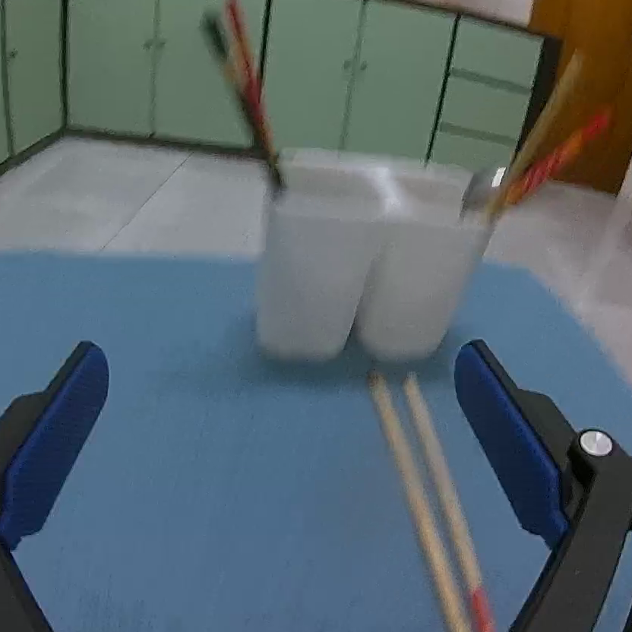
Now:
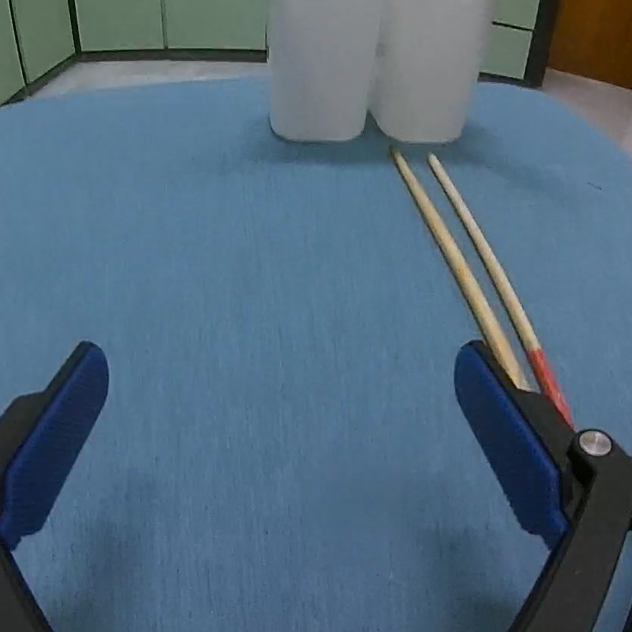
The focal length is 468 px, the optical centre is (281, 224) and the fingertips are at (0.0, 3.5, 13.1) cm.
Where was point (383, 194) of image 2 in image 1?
[358, 429]
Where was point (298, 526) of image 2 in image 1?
out of view
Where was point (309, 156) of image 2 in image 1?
[291, 377]
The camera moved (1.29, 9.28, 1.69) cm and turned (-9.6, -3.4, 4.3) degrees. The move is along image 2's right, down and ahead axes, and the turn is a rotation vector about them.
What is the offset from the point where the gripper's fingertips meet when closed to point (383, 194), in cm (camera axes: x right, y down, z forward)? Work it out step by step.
Match in image 1: (358, 429)
Lens distortion: too large to triangulate
Depth by eye ≈ 26.4 cm
Right of the camera = (x - centre x) × depth / focal length = (383 - 281) × 26.4 / 468 = 5.8 cm
Down from the camera = (y - centre y) × depth / focal length = (194 - 224) × 26.4 / 468 = -1.7 cm
From the fingertips = (right, down, depth) - fingertips = (5.8, -1.7, 26.4) - (0.0, 3.5, 13.1) = (5.8, -5.2, 13.3) cm
Between the fingers? no
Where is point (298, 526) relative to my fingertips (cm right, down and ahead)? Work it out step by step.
Match in image 1: out of view, so can't triangulate
Depth by eye ≈ 12.3 cm
Right of the camera ≈ 0.5 cm
Down from the camera ≈ 9.3 cm
From the fingertips = (right, down, depth) - fingertips = (0.5, 9.3, 12.3) - (0.0, 3.5, 13.1) = (0.5, 5.8, -0.8) cm
Between the fingers? no
